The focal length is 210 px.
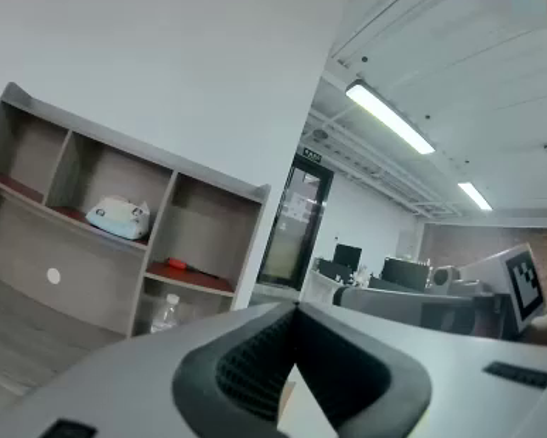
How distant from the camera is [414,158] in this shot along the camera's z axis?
290.5 centimetres

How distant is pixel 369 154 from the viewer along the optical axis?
3190 millimetres

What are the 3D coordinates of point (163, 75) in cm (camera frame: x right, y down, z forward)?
(-38.8, -47.9, 60.2)

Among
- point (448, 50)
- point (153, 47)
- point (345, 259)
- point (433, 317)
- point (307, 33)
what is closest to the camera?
point (433, 317)

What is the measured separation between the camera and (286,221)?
3942 mm

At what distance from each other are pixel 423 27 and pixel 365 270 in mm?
3069

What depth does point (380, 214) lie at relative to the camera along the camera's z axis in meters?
4.496

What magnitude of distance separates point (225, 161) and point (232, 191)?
177 mm

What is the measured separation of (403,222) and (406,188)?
1175 mm

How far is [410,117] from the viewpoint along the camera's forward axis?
2090mm

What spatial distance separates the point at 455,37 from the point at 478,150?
1.841 metres

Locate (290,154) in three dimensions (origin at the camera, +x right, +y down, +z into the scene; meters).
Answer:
(0.062, -0.244, 0.782)

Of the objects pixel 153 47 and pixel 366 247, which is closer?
pixel 153 47

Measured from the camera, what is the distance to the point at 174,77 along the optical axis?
615 mm

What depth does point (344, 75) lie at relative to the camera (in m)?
1.768

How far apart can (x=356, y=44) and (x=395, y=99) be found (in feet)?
2.679

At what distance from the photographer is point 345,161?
3795 millimetres

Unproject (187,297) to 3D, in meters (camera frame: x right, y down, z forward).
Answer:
(-0.278, 0.253, 0.654)

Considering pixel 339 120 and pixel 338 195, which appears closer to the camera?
pixel 339 120

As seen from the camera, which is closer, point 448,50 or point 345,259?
point 448,50

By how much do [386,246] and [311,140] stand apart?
3.037 metres

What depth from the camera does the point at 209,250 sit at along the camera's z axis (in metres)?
0.684

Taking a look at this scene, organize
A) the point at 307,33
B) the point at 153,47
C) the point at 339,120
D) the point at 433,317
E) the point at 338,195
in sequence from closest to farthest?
the point at 433,317 < the point at 153,47 < the point at 307,33 < the point at 339,120 < the point at 338,195
